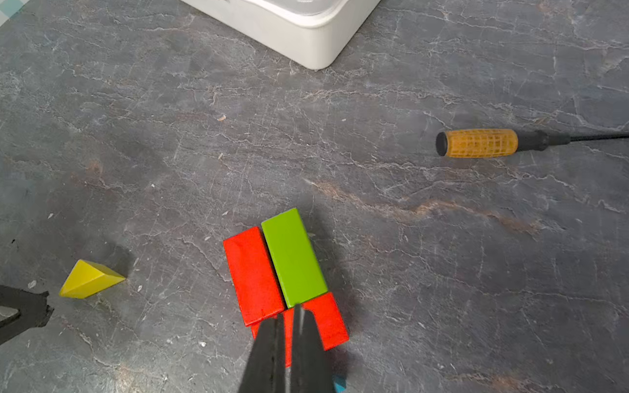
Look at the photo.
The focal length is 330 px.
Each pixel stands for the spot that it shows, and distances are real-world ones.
Compute the norm of the vector from the spot at x=525, y=54 to the spot at x=69, y=169. Use a full sentence.
The spot at x=525, y=54 and the spot at x=69, y=169 sit about 46.1 centimetres from each other.
Work out how far the spot at x=321, y=310 is from the camera's viewpoint. Use a full sentence.
From the viewpoint of this photo, the spot at x=321, y=310 is 23.1 centimetres away.
Estimate the camera's range to the spot at x=401, y=117. Use a full sentence.
From the lens, the spot at x=401, y=117 is about 30.5 centimetres away.
I need to know which of the spot at x=411, y=233 and the spot at x=525, y=54 is farther from the camera. Use a full sentence.
Of the spot at x=411, y=233 and the spot at x=525, y=54, the more distant from the viewpoint is the spot at x=525, y=54.
How far off is the spot at x=211, y=280 from whoever took this picture? Use a full sentence.
The spot at x=211, y=280 lies at roughly 27.1 centimetres from the camera.
